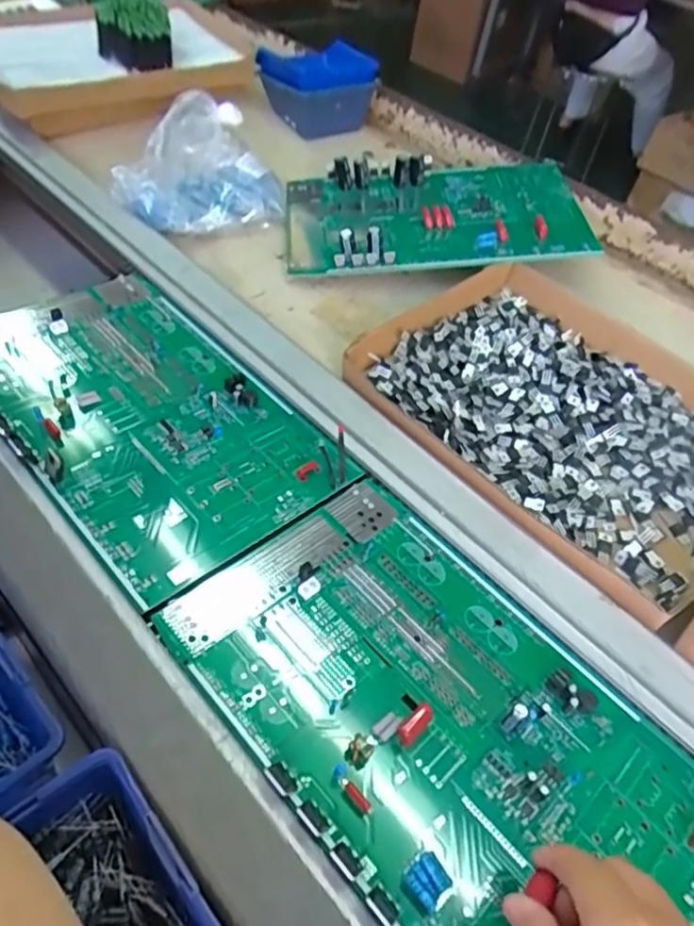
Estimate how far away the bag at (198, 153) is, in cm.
64.5
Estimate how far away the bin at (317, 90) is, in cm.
81.5
